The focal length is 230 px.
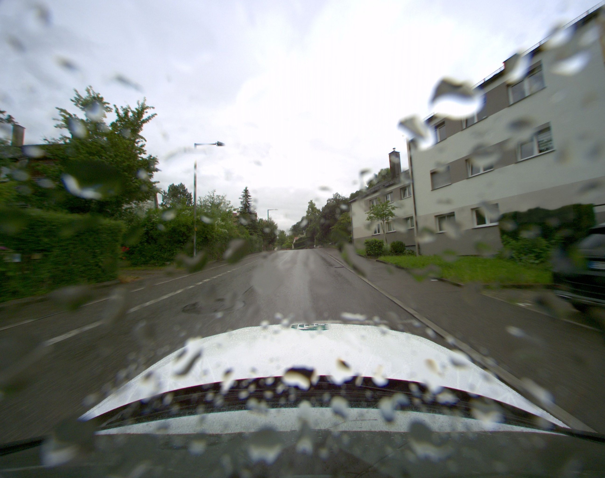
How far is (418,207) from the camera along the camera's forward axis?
15266 mm

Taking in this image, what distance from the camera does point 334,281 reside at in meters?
8.09

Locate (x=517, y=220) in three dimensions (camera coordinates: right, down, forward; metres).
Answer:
(8.21, -0.67, 8.82)

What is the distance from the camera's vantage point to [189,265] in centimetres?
1378

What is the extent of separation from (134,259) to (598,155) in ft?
73.1

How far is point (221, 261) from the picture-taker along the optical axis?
59.4 ft

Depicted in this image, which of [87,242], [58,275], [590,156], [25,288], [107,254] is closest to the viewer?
[25,288]

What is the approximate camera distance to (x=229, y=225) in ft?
65.9

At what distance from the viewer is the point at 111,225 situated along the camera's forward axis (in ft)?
26.6

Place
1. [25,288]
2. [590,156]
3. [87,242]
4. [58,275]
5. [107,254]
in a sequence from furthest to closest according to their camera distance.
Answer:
[590,156] → [107,254] → [87,242] → [58,275] → [25,288]

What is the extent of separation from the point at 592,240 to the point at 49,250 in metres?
11.6

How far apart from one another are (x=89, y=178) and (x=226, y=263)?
876 centimetres

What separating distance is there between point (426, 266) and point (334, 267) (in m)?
4.79

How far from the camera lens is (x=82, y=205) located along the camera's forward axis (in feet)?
44.7

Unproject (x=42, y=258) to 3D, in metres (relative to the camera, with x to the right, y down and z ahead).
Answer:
(-7.10, 0.56, 6.07)

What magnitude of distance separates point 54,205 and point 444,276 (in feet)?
60.7

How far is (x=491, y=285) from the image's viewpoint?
237 inches

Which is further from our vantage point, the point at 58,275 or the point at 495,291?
the point at 58,275

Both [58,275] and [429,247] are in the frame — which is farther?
[429,247]

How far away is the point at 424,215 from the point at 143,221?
17.9 metres

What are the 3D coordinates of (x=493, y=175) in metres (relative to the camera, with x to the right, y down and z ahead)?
(9.32, -3.08, 11.31)

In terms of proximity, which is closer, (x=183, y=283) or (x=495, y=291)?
(x=495, y=291)

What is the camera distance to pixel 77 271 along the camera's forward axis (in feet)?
22.7
